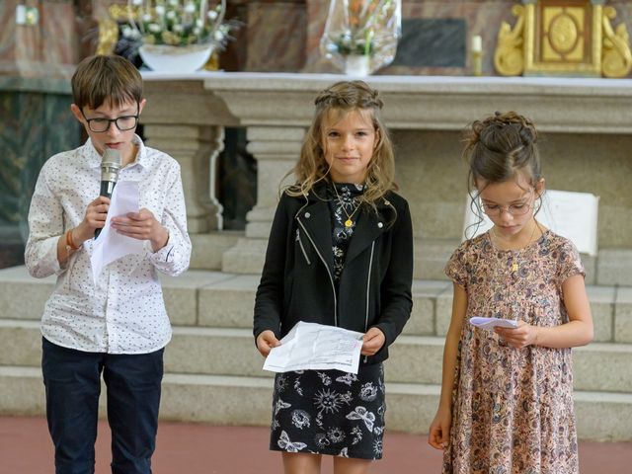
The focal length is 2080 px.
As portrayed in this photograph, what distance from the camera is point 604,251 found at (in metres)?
10.7

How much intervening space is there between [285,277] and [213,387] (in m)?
3.56

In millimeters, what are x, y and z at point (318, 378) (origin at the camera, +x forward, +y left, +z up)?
(5366, -6, -366)

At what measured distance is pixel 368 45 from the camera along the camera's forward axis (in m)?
11.2

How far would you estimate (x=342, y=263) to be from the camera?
5363 mm

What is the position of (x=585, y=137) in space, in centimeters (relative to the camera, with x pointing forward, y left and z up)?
(1088, -141, 52)

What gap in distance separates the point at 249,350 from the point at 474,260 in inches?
156

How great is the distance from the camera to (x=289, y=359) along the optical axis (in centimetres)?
497

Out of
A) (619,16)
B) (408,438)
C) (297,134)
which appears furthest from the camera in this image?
(619,16)

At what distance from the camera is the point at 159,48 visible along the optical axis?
38.5ft

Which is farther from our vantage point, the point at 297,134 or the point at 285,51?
the point at 285,51

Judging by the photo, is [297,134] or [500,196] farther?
[297,134]

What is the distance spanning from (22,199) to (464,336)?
908 cm

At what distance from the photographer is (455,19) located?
14322 millimetres

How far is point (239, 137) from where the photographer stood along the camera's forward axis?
1584cm

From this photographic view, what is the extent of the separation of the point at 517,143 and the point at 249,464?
3.06 meters

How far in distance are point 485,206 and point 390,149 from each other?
479mm

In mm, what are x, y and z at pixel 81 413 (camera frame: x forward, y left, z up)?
(5465, 617, -464)

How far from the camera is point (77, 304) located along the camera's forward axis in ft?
17.9

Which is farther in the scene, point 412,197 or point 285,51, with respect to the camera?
point 285,51

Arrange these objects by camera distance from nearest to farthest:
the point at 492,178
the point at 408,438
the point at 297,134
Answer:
the point at 492,178
the point at 408,438
the point at 297,134

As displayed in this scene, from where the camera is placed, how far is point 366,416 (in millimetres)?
5346

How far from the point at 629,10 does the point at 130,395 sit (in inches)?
350
